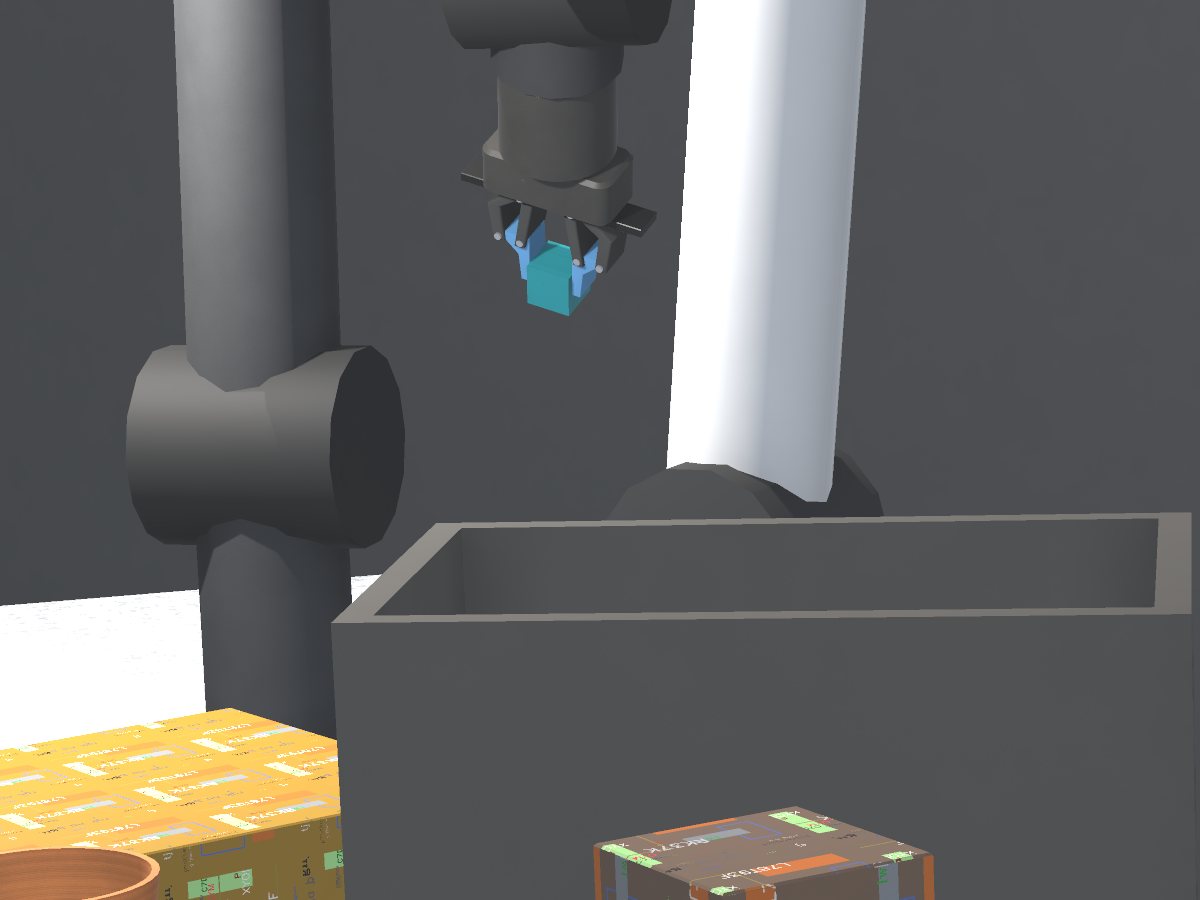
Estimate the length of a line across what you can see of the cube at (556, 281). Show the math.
Real size ≈ 3.9 cm
Endpoints: (548, 309), (568, 247)
Size in the image = √((568 - 548)² + (309 - 247)²) = 65 px
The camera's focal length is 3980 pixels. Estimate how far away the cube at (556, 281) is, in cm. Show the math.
Depth = focal length × real size / size in the image = 3980 × 3.9 / 65 = 238.8 cm
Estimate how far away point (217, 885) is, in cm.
164.4
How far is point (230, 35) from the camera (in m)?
1.932
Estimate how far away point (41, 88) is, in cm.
539.0
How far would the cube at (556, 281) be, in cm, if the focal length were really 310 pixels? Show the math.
Depth = focal length × real size / size in the image = 310 × 3.9 / 65 = 18.6 cm
